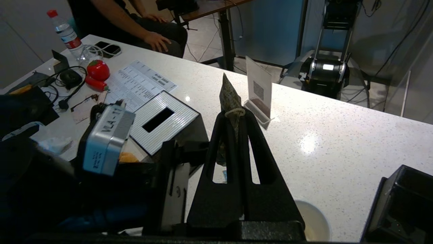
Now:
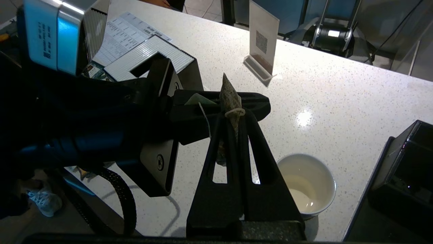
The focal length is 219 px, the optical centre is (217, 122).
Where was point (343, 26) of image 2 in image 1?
[336, 59]
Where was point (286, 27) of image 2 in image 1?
[284, 59]
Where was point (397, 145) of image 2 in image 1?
[388, 187]
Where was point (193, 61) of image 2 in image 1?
[198, 116]
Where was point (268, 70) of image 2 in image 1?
[266, 114]
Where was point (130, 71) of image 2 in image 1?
[143, 126]
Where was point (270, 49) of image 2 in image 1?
[266, 97]
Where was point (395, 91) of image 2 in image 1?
[385, 131]
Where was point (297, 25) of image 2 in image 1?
[294, 57]
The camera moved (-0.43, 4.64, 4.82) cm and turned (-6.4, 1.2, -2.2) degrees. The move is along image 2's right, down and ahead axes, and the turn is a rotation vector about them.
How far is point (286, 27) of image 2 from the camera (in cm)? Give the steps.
Same point in image 1: (284, 59)
Lens distortion: small
Without the rotation = (284, 59) rotated by (6.4, -1.2, 2.2) degrees = (284, 35)
Parallax in y = 35 - 27 = 8 px, too small to triangulate
Depth ≈ 182.7 cm
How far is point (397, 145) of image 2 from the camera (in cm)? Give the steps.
Same point in image 1: (388, 187)
Lens distortion: small
Without the rotation = (388, 187) rotated by (6.4, -1.2, 2.2) degrees = (374, 166)
Parallax in x = 374 - 397 = -23 px
Pixels from centre = 374 - 217 = 157 px
Depth = (focal length × move right - pixels from centre × move ahead) / parallax = (219 × (-0.43) - 157 × 4.82) / (-23) = (-94.17 - 756.74) / (-23) = -850.91 / (-23) = 37.0 cm
